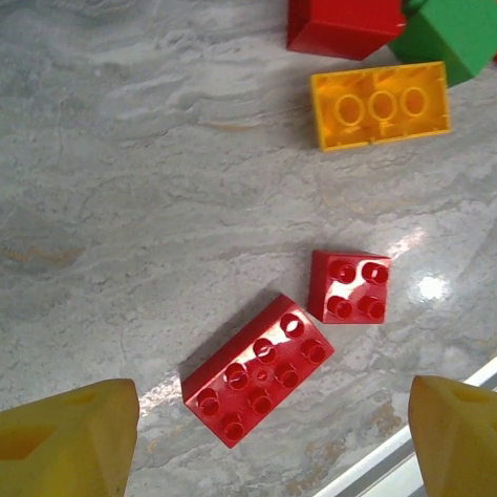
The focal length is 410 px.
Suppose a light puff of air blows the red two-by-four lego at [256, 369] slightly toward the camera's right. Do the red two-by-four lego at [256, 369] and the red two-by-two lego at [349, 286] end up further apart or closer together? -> closer together
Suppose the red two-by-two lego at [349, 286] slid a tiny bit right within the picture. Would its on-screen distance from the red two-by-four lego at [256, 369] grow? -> yes
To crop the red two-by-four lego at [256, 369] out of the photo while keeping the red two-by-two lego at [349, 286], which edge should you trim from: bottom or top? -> bottom
